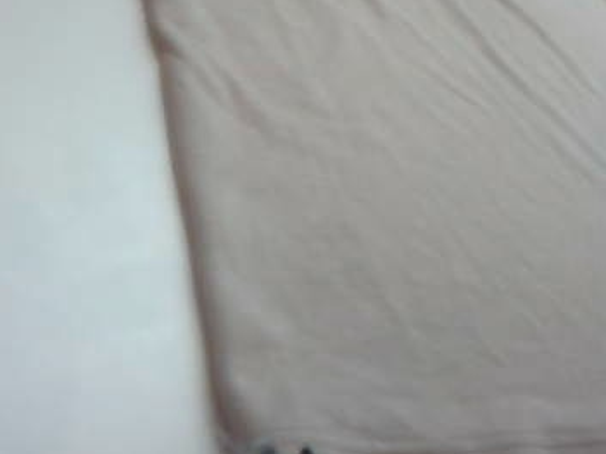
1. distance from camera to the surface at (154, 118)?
I'd estimate 31.5 cm.
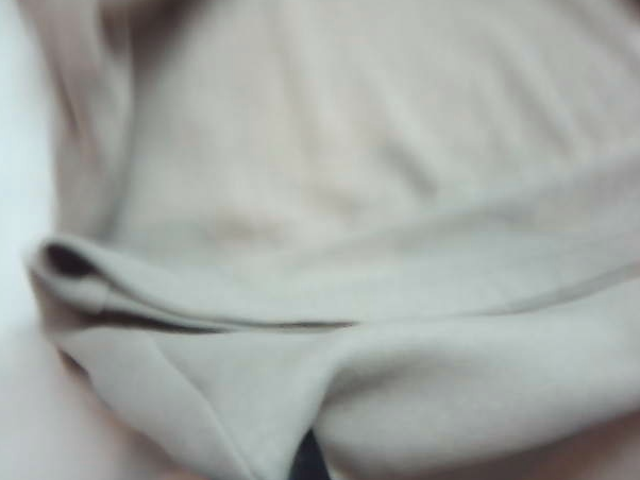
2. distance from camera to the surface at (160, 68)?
I'd estimate 18.3 cm.
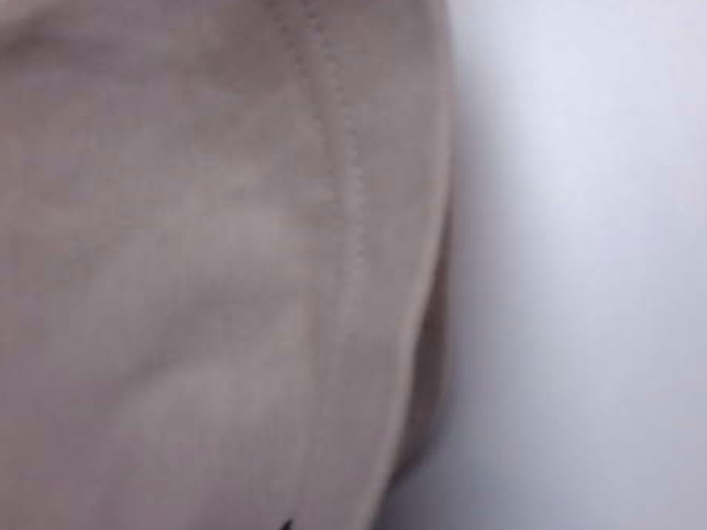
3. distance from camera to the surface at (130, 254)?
I'd estimate 13.0 cm.
